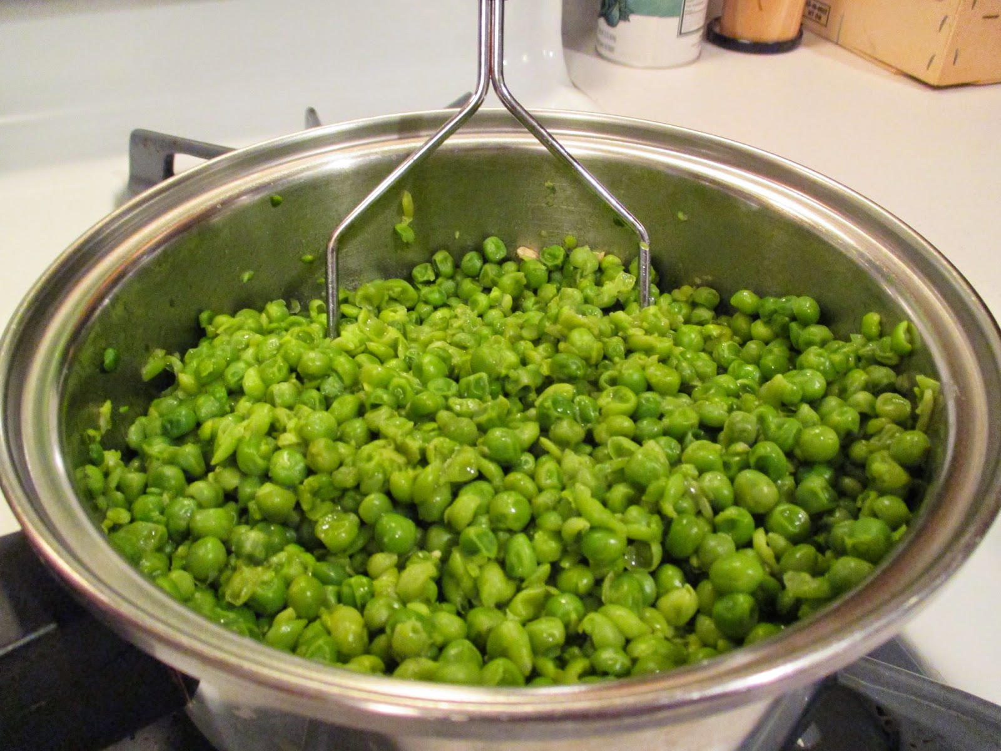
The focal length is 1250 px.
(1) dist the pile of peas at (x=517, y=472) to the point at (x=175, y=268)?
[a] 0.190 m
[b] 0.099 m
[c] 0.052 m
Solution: [b]
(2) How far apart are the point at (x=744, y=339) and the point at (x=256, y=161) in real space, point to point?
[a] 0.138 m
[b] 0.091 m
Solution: [a]
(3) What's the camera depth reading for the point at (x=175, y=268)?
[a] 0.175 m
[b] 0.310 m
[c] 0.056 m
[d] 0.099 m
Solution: [b]
